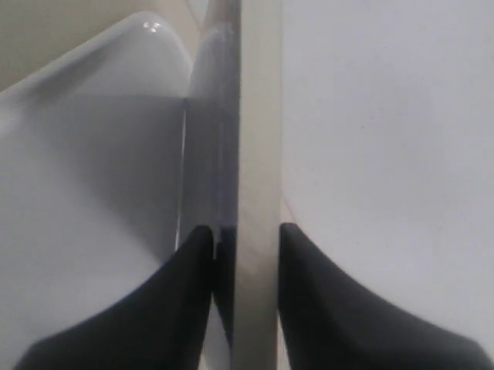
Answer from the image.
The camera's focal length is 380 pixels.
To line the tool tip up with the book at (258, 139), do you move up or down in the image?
up

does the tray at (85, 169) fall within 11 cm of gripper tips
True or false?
false

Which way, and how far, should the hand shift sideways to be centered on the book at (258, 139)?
right: 0.2 cm

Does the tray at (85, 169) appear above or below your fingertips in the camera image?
above

